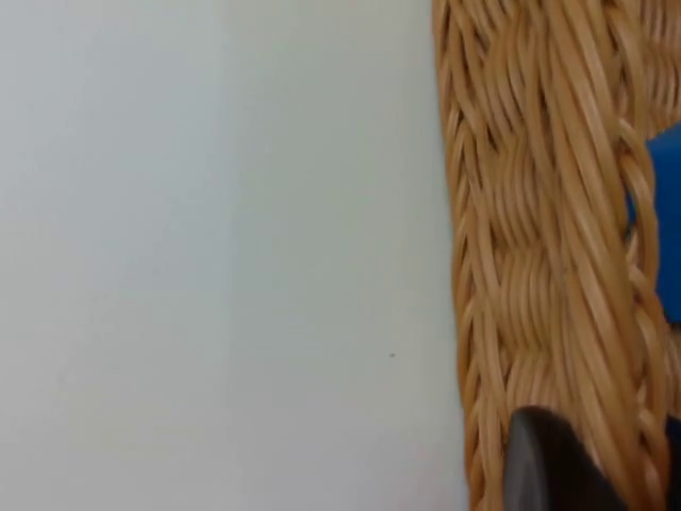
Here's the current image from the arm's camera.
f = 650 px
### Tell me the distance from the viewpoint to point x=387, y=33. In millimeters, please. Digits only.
188

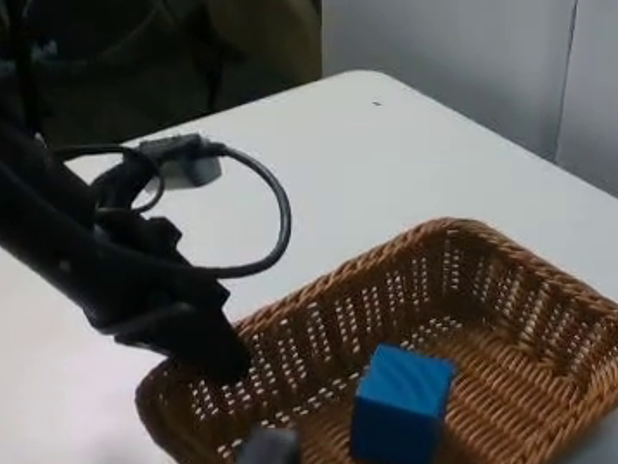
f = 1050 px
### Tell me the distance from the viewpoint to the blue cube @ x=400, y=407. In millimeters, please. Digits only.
618

